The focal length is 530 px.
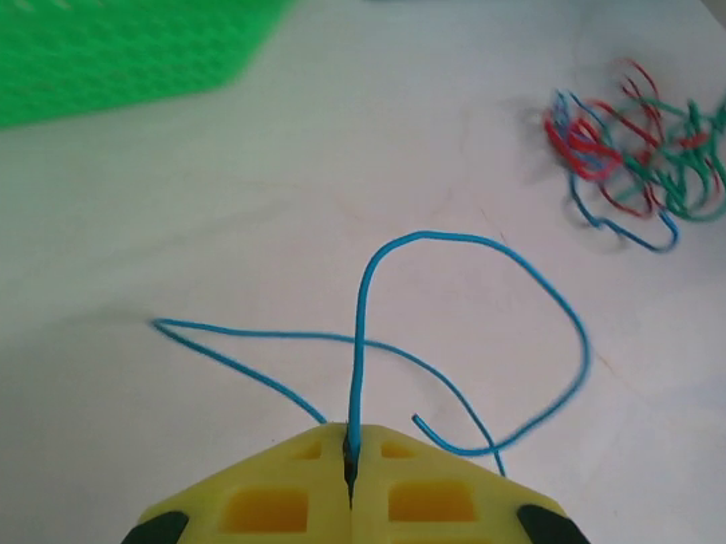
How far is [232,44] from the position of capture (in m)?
0.179

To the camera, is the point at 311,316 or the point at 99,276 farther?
the point at 311,316

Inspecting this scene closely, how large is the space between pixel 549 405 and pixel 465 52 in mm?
205

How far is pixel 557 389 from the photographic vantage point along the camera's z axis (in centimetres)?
23.7

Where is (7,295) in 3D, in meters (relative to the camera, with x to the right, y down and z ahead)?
(-0.108, 0.007, 0.156)

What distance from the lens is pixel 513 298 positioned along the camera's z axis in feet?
0.814

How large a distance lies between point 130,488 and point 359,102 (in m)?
0.191

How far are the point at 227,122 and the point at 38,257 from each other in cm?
9.1

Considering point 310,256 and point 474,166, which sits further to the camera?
point 474,166

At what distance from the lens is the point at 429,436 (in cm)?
20.0

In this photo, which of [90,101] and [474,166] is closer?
[90,101]

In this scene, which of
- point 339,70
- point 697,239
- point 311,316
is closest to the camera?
point 311,316

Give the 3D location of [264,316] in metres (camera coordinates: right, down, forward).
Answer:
(-0.036, 0.016, 0.190)

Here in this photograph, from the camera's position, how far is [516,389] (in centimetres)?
22.8

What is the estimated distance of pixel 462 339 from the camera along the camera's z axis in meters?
0.225

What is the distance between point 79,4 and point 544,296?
0.220 m

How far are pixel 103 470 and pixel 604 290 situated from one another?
0.799 feet

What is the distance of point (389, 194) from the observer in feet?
0.786

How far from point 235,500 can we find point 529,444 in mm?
178

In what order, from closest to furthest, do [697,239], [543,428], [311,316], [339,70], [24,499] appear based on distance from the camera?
[24,499] → [311,316] → [543,428] → [339,70] → [697,239]

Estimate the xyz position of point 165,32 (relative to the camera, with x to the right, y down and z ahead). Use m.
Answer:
(-0.059, -0.072, 0.153)

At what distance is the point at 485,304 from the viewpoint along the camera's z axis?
9.38 inches

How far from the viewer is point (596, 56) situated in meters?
0.380
